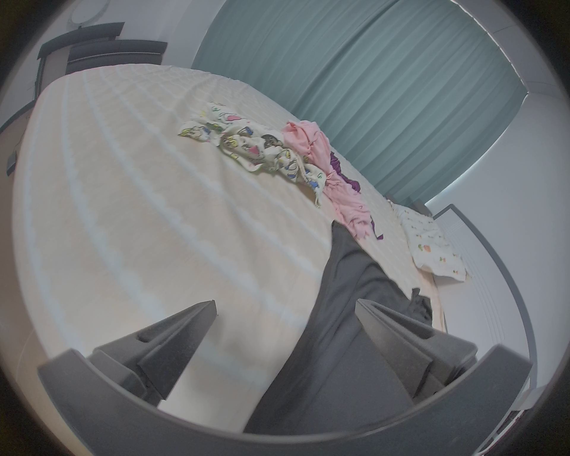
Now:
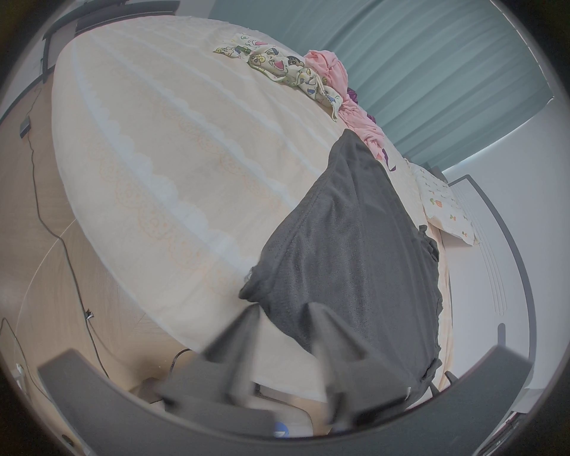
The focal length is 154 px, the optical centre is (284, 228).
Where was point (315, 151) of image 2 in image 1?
[296, 288]
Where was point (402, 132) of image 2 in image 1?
[383, 171]
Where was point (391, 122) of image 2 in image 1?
[372, 162]
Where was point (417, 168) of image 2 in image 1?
[402, 209]
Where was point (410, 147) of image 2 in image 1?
[392, 185]
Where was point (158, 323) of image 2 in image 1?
out of view
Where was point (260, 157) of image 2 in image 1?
[235, 342]
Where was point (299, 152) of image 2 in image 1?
[278, 303]
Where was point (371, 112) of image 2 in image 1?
[351, 155]
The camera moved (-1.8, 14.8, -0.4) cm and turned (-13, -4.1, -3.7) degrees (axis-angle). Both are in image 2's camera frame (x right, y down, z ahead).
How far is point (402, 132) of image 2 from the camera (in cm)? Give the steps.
Same point in image 1: (383, 171)
Lens distortion: too large to triangulate
Estimated depth ≈ 108.8 cm
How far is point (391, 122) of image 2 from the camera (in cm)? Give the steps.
Same point in image 1: (372, 162)
Lens distortion: too large to triangulate
Estimated depth ≈ 108.3 cm
